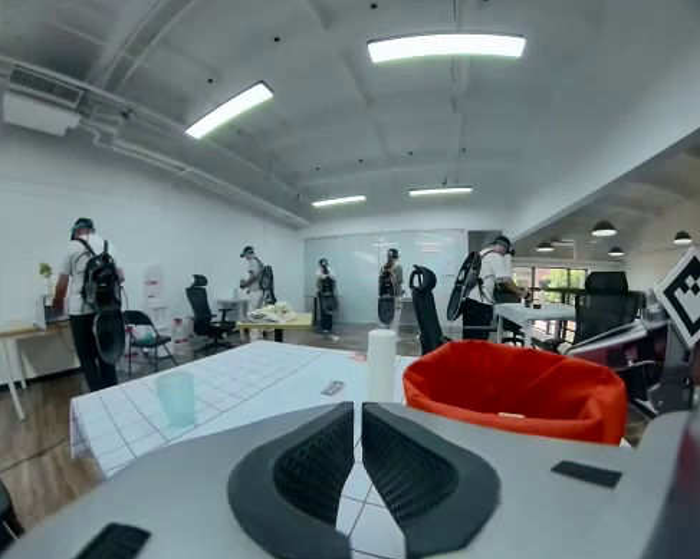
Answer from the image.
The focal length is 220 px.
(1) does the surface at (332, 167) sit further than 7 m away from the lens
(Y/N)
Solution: N
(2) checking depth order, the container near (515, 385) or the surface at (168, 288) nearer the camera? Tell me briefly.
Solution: The container near (515, 385), it seems.
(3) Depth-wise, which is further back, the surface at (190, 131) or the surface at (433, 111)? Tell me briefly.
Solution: The more distant is the surface at (433, 111).
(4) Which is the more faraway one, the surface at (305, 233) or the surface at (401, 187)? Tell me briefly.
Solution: The surface at (305, 233) is the more distant one.
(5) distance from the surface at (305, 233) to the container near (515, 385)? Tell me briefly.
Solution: Close to 6.44 m.
